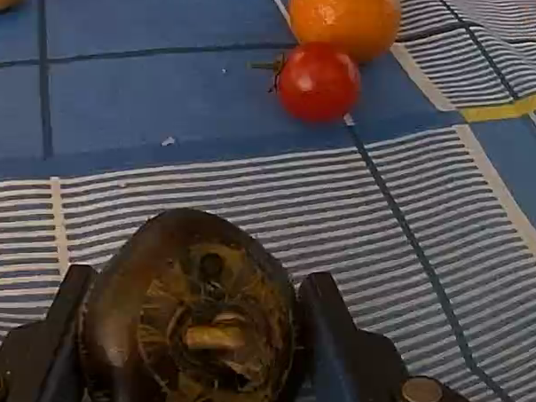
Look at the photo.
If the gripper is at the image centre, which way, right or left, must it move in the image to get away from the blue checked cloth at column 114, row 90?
right
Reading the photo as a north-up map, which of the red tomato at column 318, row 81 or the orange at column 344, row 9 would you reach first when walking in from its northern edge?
the orange
